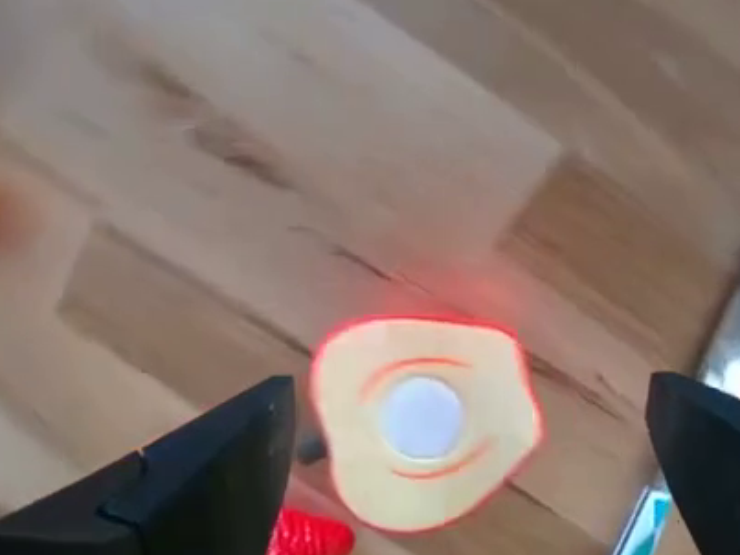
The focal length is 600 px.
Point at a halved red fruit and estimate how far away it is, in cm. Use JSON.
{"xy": [425, 421], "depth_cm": 14.0}
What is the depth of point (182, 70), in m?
0.16
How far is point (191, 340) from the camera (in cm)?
18.0
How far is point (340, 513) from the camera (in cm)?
18.8
